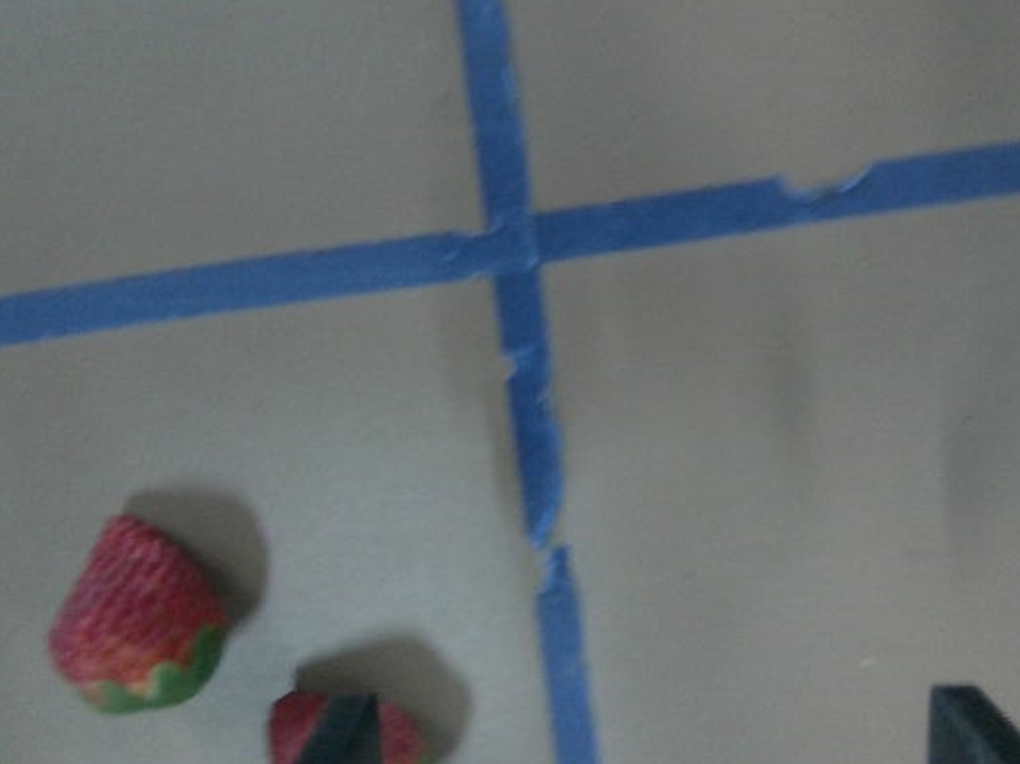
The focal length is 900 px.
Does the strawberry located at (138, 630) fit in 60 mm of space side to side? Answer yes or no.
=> Yes
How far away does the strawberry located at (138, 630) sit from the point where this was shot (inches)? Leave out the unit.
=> 6.7
